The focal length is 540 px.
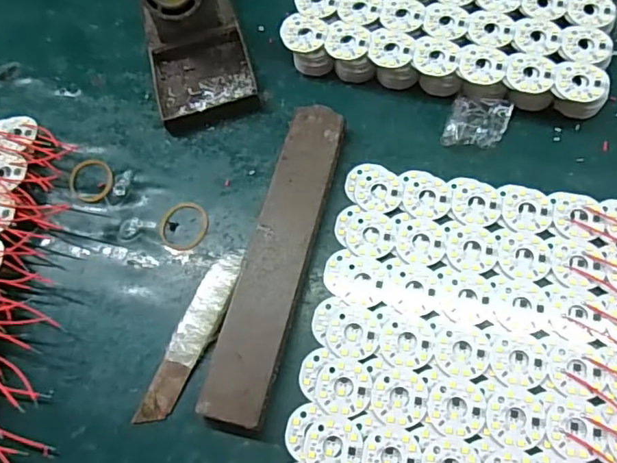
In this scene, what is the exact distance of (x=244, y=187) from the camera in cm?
36.0

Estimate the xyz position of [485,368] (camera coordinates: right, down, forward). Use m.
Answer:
(0.097, 0.075, 0.289)

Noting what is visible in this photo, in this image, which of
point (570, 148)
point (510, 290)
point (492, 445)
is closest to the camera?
point (492, 445)

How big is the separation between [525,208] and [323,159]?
130 mm

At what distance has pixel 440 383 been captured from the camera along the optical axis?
0.289 m

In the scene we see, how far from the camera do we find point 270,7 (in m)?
0.422

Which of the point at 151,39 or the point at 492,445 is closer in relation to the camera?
the point at 492,445

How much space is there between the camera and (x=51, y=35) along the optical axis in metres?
0.438

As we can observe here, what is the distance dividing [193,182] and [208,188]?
0.012m

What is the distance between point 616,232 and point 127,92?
1.138 feet

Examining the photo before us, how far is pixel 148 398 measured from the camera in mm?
309

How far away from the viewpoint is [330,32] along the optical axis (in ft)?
1.214

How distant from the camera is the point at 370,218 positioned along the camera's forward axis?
1.098ft

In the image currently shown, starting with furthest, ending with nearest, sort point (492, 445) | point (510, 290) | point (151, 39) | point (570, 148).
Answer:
point (151, 39), point (570, 148), point (510, 290), point (492, 445)

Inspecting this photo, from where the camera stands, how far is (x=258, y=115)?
1.247 feet

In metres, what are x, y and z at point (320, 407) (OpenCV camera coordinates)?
(0.007, 0.096, 0.293)

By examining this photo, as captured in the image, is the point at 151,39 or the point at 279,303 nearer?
the point at 279,303

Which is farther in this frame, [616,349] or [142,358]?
[142,358]

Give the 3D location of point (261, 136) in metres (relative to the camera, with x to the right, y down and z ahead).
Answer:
(-0.032, -0.065, 0.374)

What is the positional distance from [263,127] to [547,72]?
0.627 ft

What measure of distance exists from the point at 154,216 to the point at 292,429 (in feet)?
0.536

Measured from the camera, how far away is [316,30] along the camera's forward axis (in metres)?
0.373

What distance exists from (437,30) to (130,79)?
22.7 centimetres
